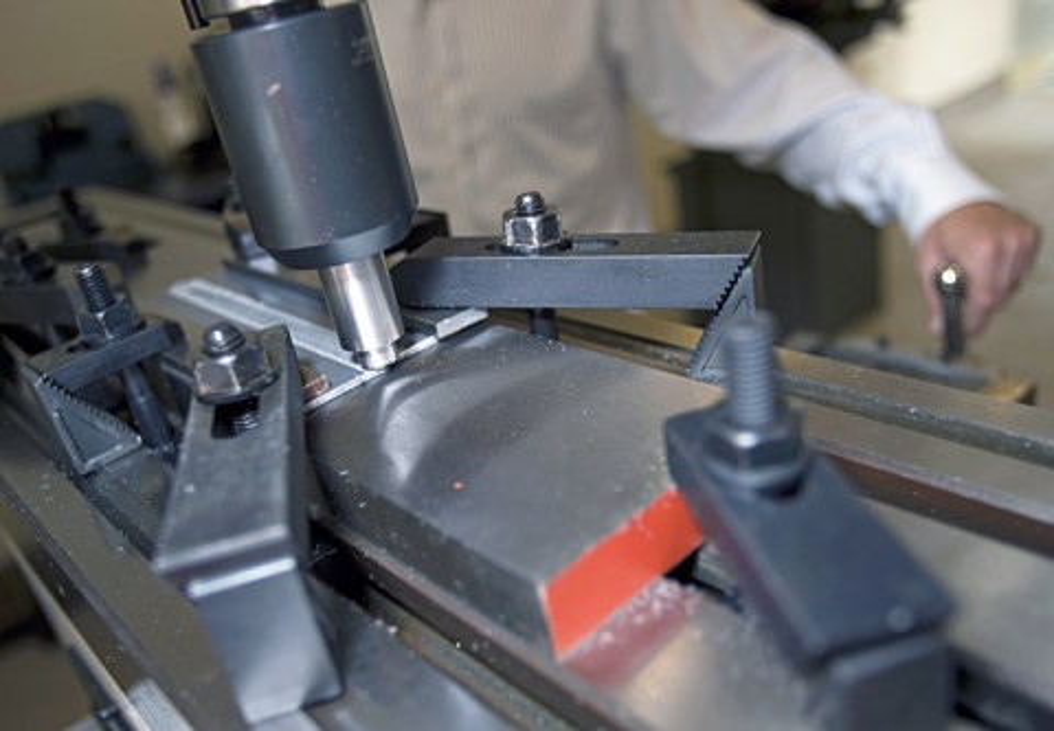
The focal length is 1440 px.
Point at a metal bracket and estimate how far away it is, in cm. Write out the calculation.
Pixel: (251, 543)
Endpoints: (260, 336), (264, 718)
Apparent size = √((264 − 260)² + (718 − 336)²) = 382 px
Physical size ≈ 12.3 cm
Depth = focal length × physical size ÷ apparent size = 1440 × 12.3 ÷ 382 = 46.4 cm
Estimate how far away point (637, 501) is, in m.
0.474
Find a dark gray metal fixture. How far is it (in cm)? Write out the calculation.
Pixel: (811, 552)
Endpoints: (727, 336), (921, 727)
Apparent size = √((921 − 727)² + (727 − 336)²) = 436 px
Physical size ≈ 12.4 cm
Depth = focal length × physical size ÷ apparent size = 1440 × 12.4 ÷ 436 = 41.0 cm
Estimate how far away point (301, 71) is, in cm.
50.4
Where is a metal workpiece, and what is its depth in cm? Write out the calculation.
Pixel: (503, 468)
Endpoints: (310, 429), (697, 534)
Apparent size = √((697 − 310)² + (534 − 429)²) = 401 px
Physical size ≈ 14.4 cm
Depth = focal length × physical size ÷ apparent size = 1440 × 14.4 ÷ 401 = 51.7 cm
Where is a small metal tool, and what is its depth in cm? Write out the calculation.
Pixel: (951, 310)
Endpoints: (949, 264), (954, 358)
Apparent size = √((954 − 949)² + (358 − 264)²) = 94 px
Physical size ≈ 5.6 cm
Depth = focal length × physical size ÷ apparent size = 1440 × 5.6 ÷ 94 = 85.8 cm
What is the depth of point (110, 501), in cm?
62.6
